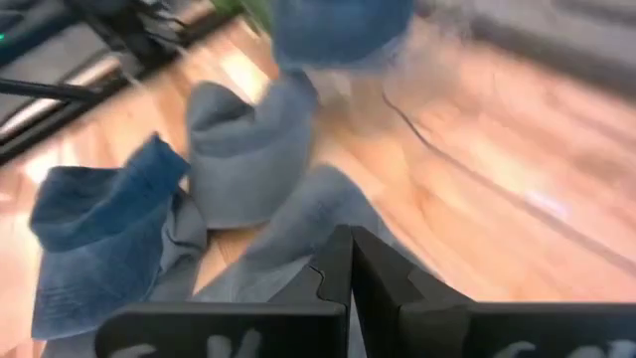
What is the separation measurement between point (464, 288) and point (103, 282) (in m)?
0.309

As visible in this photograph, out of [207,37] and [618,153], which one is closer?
[618,153]

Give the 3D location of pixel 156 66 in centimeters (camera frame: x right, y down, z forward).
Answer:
(-32.6, -22.9, 63.5)

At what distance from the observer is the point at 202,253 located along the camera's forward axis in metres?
0.346

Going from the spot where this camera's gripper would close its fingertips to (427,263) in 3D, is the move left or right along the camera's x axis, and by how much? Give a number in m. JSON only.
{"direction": "right", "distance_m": 0.081}

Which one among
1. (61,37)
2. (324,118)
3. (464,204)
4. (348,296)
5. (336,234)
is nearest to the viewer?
(348,296)

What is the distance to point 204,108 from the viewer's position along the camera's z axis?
38.3 centimetres

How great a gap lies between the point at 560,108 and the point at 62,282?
50.2 centimetres

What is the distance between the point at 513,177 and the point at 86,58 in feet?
2.904

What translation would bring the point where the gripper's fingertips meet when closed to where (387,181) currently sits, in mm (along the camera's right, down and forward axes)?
(57, -19, 227)

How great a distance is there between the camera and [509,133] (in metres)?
0.326

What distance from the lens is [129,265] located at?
297 millimetres

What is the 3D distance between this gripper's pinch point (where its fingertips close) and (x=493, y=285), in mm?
204

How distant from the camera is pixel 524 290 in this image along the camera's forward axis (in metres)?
0.248

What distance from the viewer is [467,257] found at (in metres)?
0.273

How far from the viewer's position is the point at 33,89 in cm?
56.5

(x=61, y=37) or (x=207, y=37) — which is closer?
(x=207, y=37)

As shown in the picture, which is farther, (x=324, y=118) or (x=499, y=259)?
(x=324, y=118)

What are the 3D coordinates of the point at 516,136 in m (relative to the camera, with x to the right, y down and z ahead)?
(0.195, -0.045, 0.322)

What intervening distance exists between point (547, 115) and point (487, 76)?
0.276 feet

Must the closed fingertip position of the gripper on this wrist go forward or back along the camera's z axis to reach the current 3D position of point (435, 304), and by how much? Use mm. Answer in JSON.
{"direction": "back", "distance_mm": 52}

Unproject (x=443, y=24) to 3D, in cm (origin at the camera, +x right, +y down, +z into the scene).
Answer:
(17.0, -21.9, 44.8)

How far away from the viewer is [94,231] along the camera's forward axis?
0.295 meters

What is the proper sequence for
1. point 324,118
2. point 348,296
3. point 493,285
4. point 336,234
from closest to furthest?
point 348,296, point 336,234, point 493,285, point 324,118

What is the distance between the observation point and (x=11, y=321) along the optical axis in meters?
0.373

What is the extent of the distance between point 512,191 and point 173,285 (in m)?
0.338

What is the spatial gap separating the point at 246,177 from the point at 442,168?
0.200 meters
